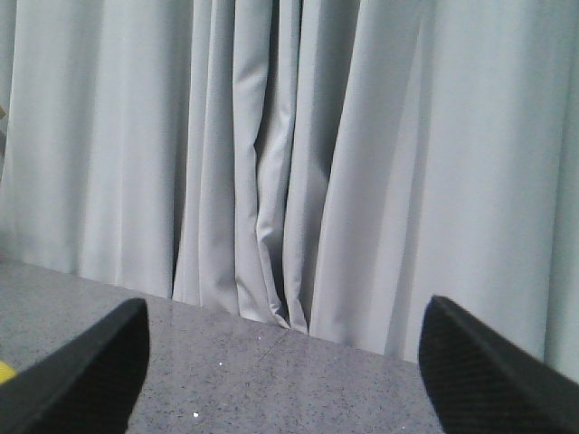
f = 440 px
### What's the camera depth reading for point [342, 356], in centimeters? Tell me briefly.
The picture puts point [342, 356] at a depth of 56.9 cm.

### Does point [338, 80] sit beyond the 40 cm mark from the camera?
yes

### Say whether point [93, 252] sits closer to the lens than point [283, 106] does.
no

